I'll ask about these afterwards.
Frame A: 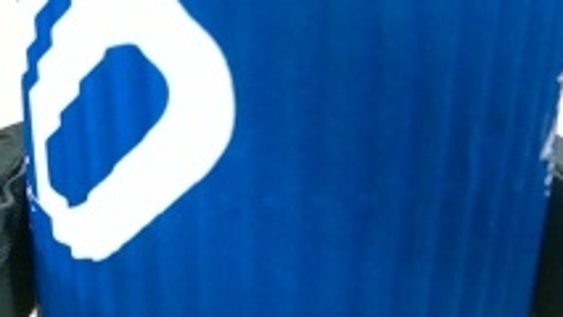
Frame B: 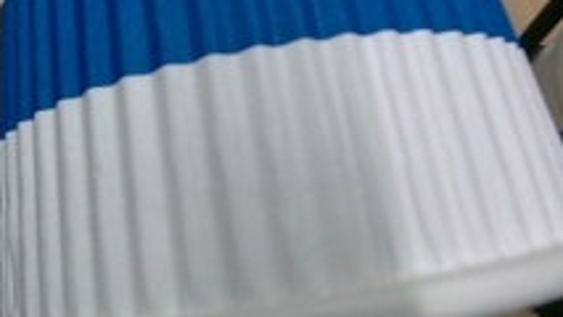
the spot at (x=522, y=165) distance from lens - 5.8cm.
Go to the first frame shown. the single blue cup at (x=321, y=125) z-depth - 5.3cm.
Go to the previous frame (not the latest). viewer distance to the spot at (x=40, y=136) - 6.2cm.
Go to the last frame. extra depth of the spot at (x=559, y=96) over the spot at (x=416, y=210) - 11.1cm.
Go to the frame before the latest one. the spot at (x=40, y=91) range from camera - 6.0cm.
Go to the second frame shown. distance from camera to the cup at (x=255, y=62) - 5.1cm.
